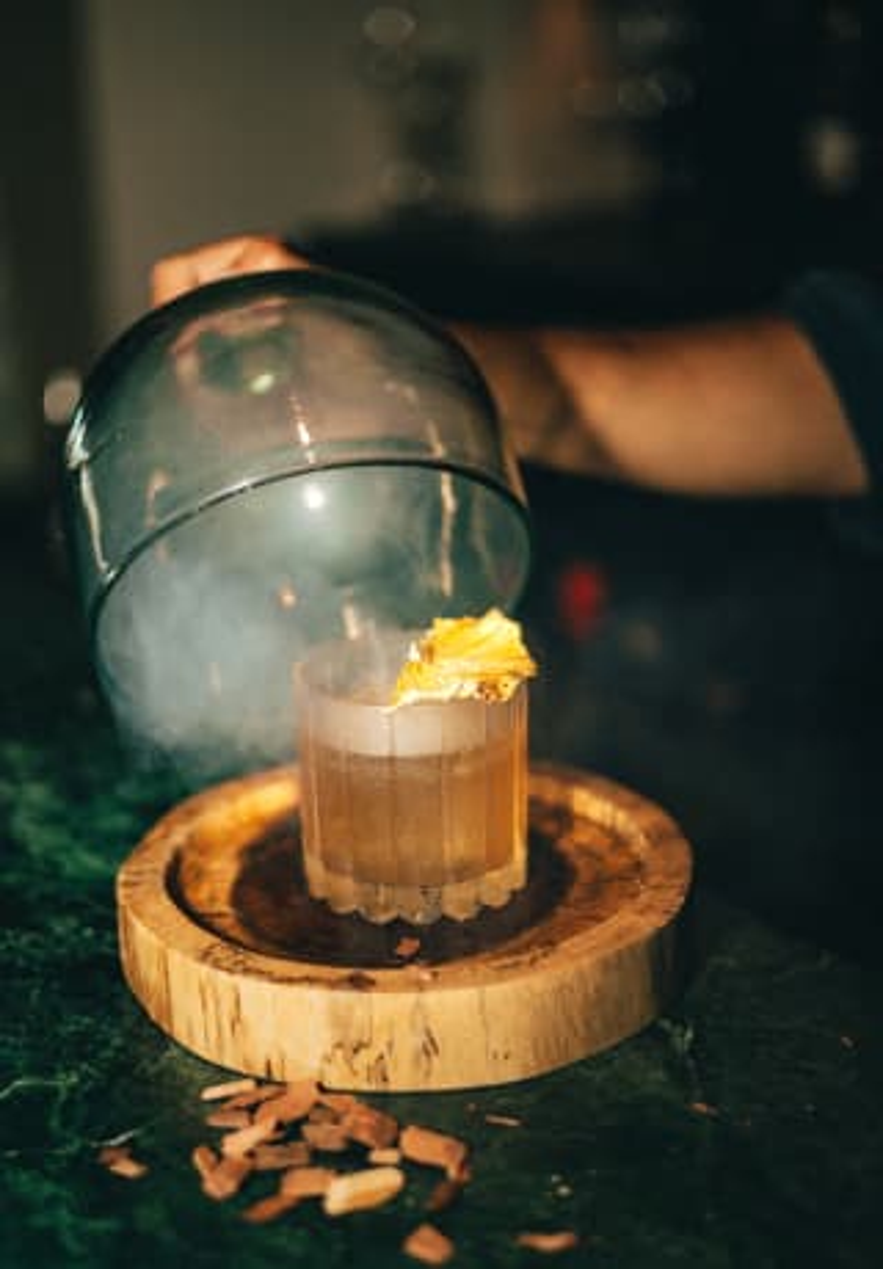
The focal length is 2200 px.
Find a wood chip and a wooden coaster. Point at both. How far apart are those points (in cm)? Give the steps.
Wood chip: pixel (362, 1190), depth ≈ 70.4 cm
Wooden coaster: pixel (404, 977), depth ≈ 76.5 cm
Gap across the image ≈ 6.0 cm
Depth gap = 76.5 - 70.4 = 6.1 cm
Straight-line distance = √(gap across the image² + depth gap²) = √(6.0² + 6.1²) = 8.6 cm
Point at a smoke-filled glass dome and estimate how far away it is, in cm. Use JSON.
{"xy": [277, 503], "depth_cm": 88.5}
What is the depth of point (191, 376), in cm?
80.3
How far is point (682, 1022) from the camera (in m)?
0.799
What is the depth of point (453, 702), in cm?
82.1
